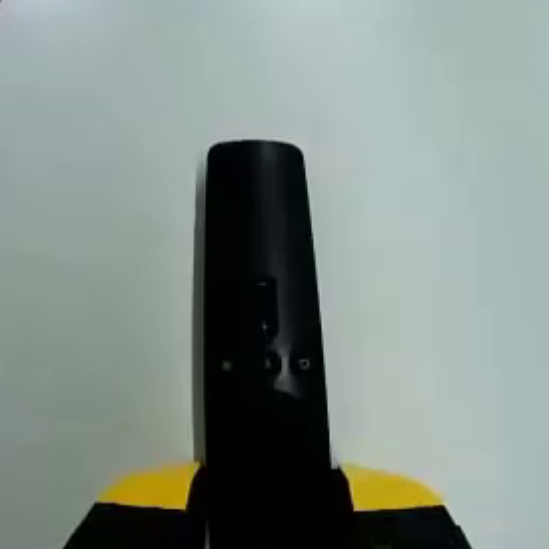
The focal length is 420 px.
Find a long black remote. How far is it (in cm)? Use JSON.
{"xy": [266, 456], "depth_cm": 11.1}
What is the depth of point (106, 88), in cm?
18.3
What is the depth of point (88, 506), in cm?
11.5
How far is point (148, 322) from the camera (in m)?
0.139
